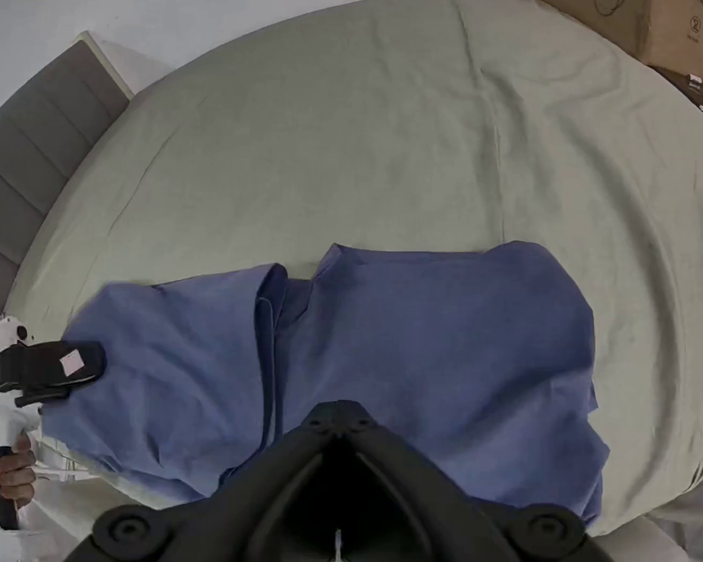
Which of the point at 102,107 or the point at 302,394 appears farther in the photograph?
the point at 102,107

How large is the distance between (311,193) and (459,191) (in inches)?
5.07

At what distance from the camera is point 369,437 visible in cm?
8.1

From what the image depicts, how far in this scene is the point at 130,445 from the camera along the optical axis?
0.17 metres

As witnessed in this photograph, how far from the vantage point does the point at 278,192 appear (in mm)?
277

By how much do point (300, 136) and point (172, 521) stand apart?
0.35 metres

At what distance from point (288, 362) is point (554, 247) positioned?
0.20m

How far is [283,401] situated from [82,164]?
0.97 meters

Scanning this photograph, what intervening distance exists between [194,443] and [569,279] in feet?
0.87

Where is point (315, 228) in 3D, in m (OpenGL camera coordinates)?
(-0.030, 0.043, -0.244)

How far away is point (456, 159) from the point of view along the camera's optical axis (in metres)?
0.24

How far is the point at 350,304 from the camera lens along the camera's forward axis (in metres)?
0.20

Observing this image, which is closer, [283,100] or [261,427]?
[261,427]

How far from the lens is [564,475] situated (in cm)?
11.5

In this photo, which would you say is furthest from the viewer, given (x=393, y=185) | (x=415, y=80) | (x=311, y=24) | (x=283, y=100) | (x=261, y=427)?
(x=311, y=24)

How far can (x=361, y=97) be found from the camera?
33.0 cm

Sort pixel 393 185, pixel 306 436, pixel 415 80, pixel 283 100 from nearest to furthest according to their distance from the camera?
pixel 306 436 → pixel 393 185 → pixel 415 80 → pixel 283 100

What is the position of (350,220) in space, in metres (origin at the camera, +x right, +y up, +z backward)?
(-0.001, 0.048, -0.239)

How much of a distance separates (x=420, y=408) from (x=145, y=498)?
0.22 m

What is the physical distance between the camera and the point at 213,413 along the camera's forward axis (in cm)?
17.4

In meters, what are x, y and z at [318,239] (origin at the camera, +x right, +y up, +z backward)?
(-0.026, 0.033, -0.238)

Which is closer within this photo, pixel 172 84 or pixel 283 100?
pixel 283 100

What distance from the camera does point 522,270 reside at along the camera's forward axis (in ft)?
0.57
